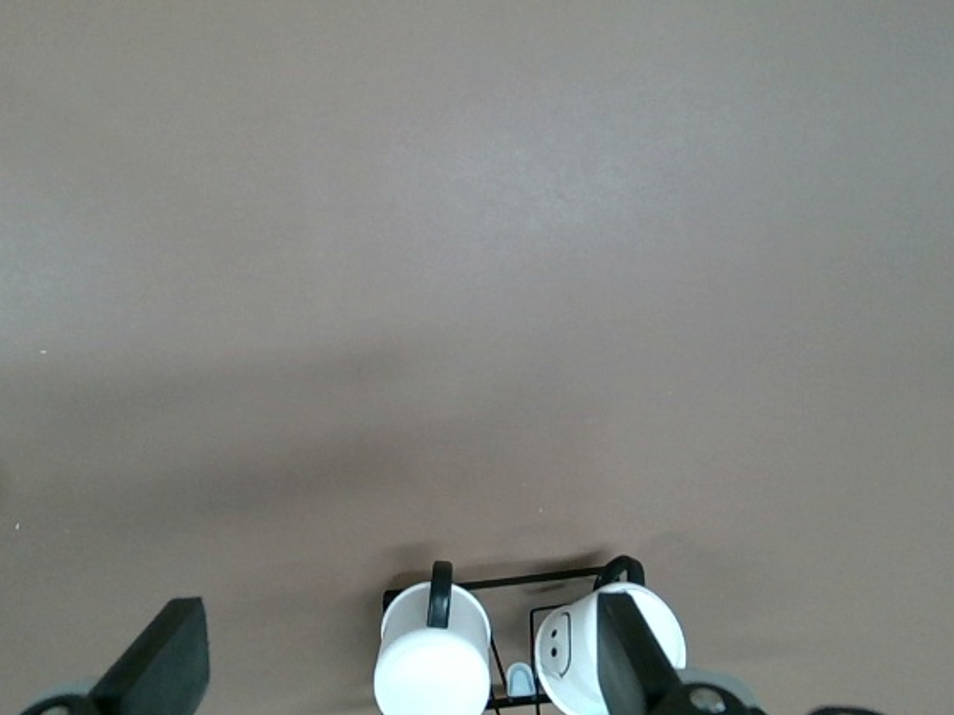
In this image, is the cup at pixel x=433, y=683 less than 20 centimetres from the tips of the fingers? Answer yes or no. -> no
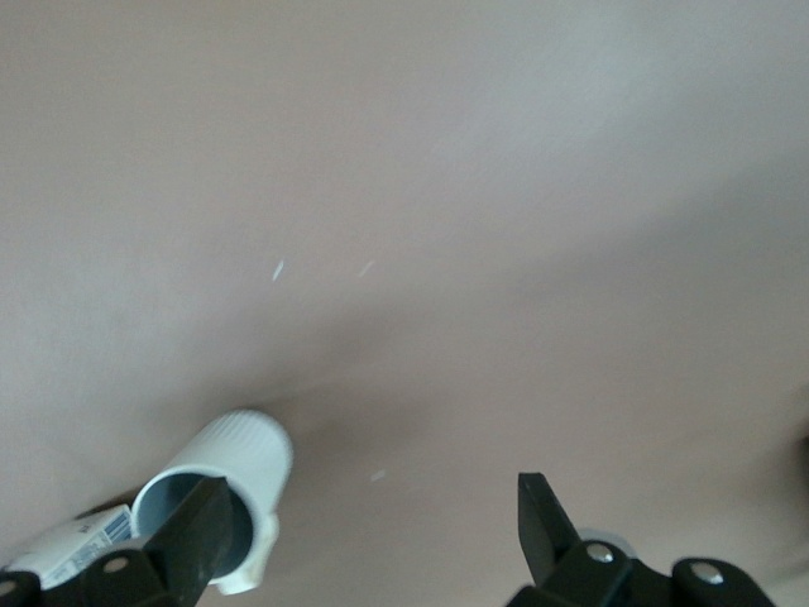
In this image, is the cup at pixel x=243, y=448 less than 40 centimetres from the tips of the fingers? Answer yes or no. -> yes
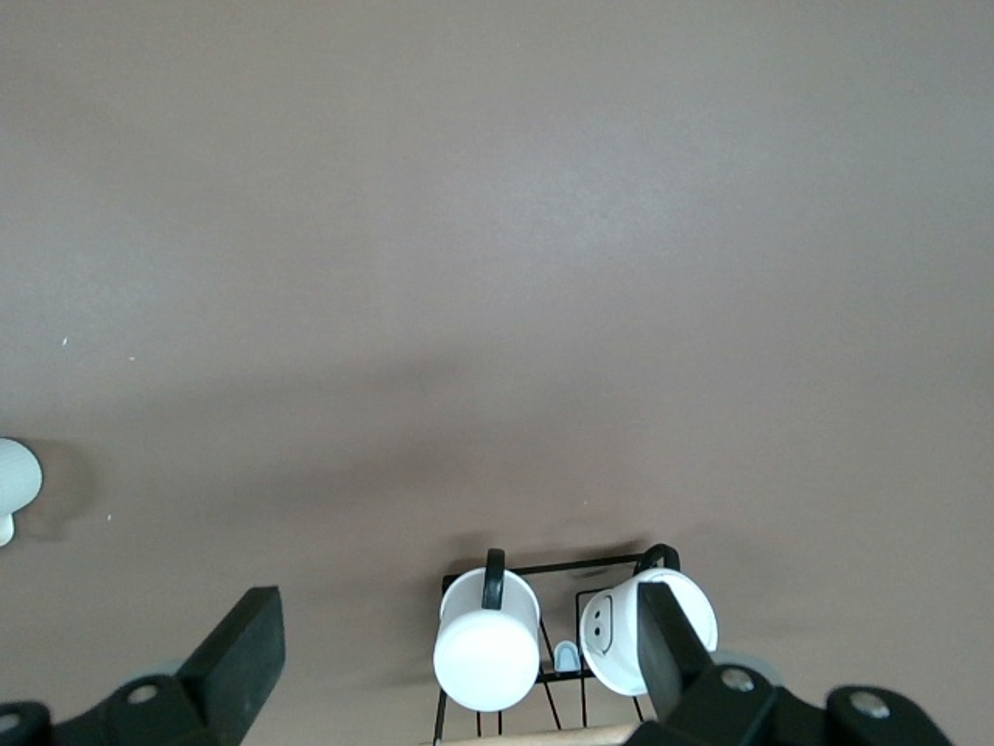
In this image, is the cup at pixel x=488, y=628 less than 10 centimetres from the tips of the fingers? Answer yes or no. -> no
